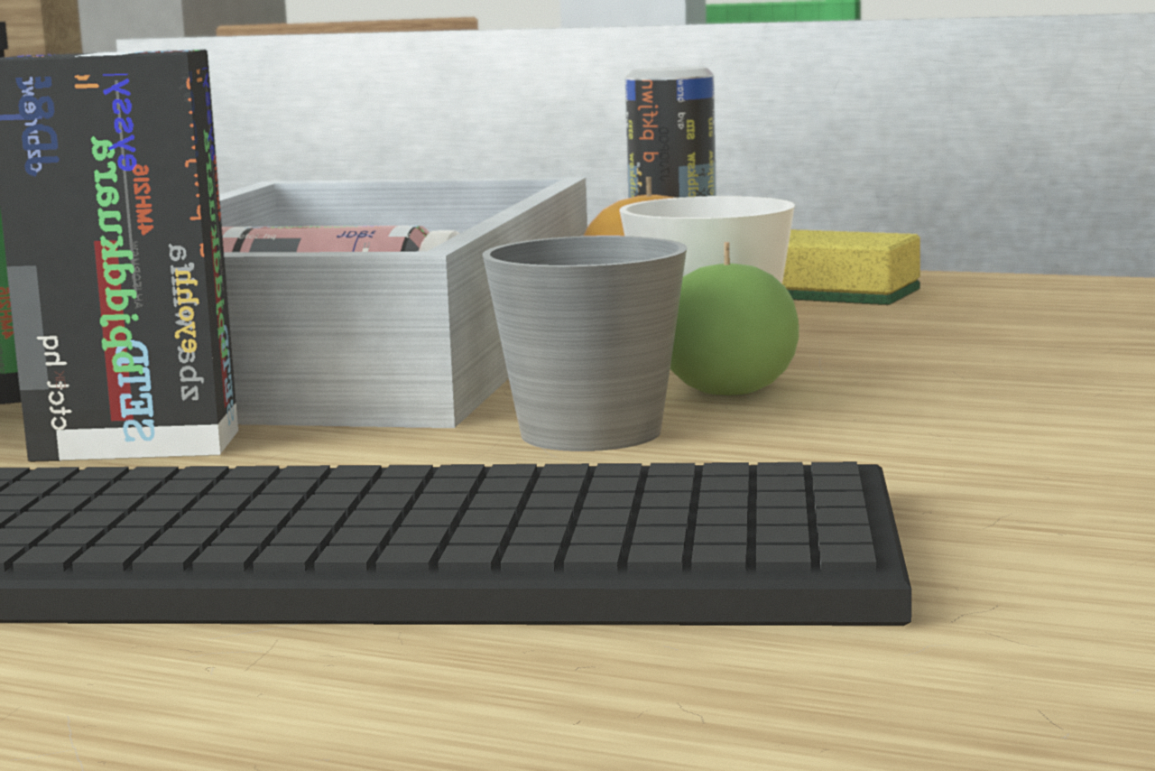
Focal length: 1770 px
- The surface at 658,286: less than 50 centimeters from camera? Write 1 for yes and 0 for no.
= 0
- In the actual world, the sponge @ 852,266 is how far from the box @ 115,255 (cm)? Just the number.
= 45.7
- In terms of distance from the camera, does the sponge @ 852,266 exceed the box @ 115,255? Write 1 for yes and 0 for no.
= 1
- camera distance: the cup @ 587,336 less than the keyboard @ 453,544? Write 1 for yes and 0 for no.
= 0
